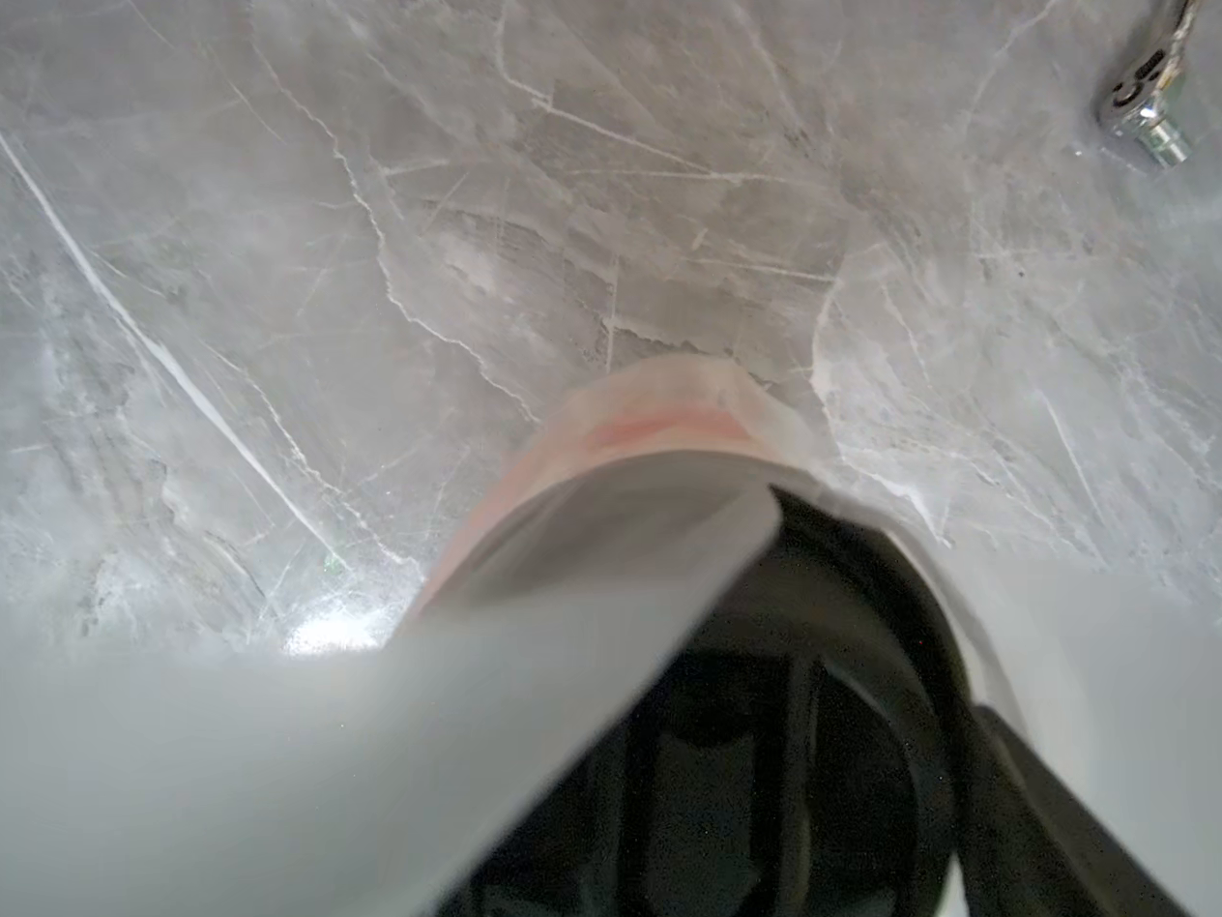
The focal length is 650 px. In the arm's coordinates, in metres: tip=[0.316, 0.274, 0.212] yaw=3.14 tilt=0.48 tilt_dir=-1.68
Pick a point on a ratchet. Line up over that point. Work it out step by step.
Ratchet: at (1165, 81)
Going straight down, the gripper lands at: (661, 507)
Gap right in the image ≈ 0.219 m
Gap up in the image ≈ 0.177 m
Image right, in the arm's axes = (cos(yaw), sin(yaw)) = (cos(3.14), sin(3.14)) = (-1.000, 0.002)
Image up, in the arm's axes = (-sin(yaw), cos(yaw)) = (-0.002, -1.000)
Move = gap right × image right + gap up × image up = 0.219 × (-1.000, 0.002) + 0.177 × (-0.002, -1.000) = (-0.219, -0.177) m
New position = tip + move = (0.316, 0.274) + (-0.219, -0.177) = (0.097, 0.097) m
Length of the move = √((-0.219)² + (-0.177)²) = 0.282 m
Lined up before the move (within 0.02 m)? 0.282 ≥ 0.02, so no
